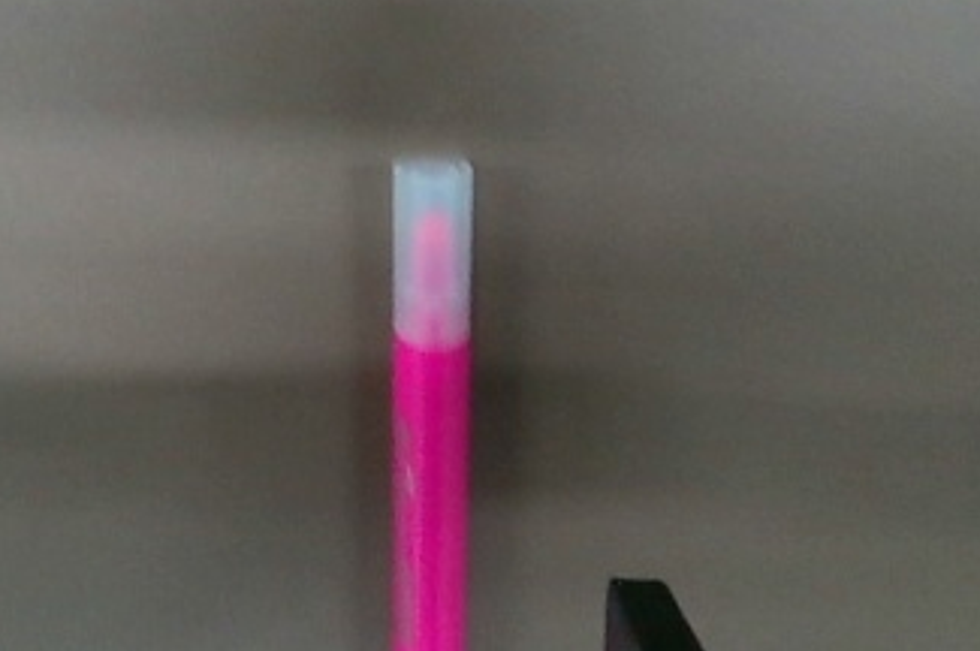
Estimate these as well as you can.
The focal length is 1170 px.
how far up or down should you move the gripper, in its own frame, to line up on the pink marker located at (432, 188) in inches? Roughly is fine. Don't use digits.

up two inches

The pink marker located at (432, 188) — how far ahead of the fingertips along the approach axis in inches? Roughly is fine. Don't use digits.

three inches

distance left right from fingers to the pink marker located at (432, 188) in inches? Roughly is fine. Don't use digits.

right one inch

